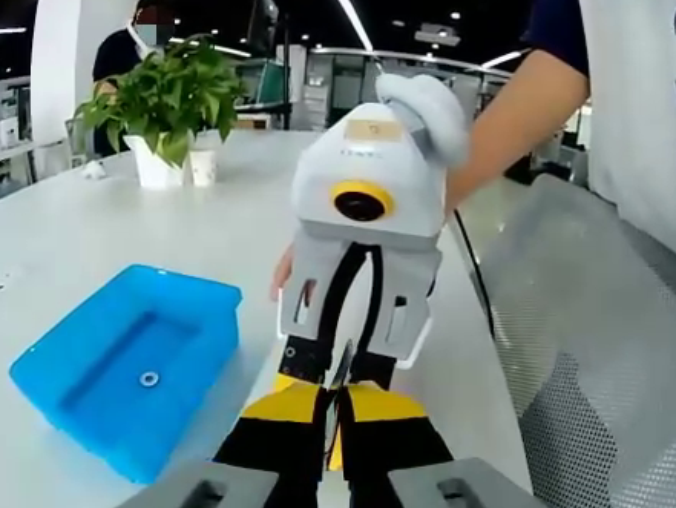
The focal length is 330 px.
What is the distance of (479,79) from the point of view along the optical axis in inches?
187.86

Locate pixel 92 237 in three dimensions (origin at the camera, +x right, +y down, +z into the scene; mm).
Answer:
(-389, -22, 405)

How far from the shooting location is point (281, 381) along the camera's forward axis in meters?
0.159

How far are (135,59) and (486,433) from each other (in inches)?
64.94

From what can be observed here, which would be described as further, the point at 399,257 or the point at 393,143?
the point at 399,257

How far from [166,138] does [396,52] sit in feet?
18.282

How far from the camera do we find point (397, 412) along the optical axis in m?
0.091

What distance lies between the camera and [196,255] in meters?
0.389

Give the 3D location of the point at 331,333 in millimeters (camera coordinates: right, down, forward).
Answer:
(-3, 44, 174)

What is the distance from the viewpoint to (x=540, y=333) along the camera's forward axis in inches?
10.47

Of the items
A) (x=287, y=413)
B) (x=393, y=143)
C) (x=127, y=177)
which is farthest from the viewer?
(x=127, y=177)

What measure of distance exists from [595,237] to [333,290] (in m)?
0.265

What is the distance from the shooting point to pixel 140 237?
42.2cm

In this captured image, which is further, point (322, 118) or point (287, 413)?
point (322, 118)

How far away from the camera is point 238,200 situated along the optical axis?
1.939 ft

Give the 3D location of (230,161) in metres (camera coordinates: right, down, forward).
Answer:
(-0.322, -0.275, 0.905)

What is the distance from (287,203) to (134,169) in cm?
58.0

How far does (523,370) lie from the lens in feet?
0.818

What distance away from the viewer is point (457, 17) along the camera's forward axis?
357.8cm

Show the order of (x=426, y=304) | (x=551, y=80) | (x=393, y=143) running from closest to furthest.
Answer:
1. (x=393, y=143)
2. (x=426, y=304)
3. (x=551, y=80)

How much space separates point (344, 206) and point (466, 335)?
218 mm

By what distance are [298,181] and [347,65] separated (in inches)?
227.45
